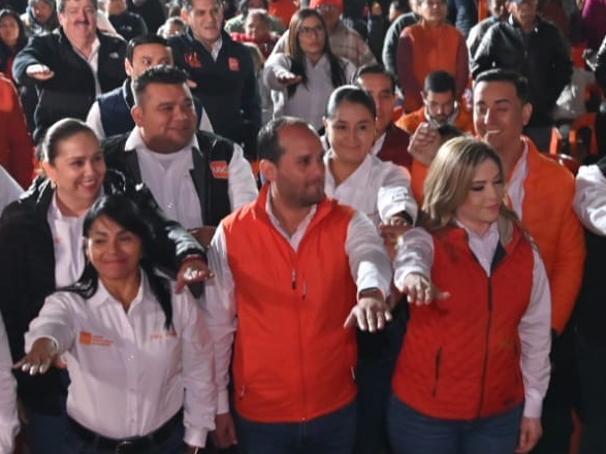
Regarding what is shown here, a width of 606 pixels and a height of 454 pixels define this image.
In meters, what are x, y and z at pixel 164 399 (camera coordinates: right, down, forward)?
(-0.41, 0.52, 3.37)

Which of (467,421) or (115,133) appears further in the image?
(115,133)

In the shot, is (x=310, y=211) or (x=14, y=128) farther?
(x=14, y=128)

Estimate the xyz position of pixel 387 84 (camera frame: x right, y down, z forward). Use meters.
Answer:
(0.40, -0.68, 5.01)

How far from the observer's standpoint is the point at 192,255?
3256 mm

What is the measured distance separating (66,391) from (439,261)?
1.28m

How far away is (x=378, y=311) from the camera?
308cm

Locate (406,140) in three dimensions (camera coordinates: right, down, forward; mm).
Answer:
(461, -384, 4724)

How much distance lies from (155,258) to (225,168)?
0.99 m

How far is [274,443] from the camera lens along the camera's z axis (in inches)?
138

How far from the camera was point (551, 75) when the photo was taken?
22.7 feet

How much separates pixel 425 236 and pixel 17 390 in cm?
143

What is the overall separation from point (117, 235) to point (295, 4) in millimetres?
5699

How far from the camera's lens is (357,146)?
394 cm

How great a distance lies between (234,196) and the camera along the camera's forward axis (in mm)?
4276

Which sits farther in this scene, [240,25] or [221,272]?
[240,25]

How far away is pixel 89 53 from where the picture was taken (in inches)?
253

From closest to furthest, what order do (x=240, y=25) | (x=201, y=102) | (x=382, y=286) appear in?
(x=382, y=286), (x=201, y=102), (x=240, y=25)

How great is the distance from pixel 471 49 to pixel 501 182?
4281 mm

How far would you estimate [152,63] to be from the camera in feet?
17.1

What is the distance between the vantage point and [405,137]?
15.5 ft

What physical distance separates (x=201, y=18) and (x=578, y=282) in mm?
3086

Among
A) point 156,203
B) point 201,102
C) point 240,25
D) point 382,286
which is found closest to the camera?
point 382,286
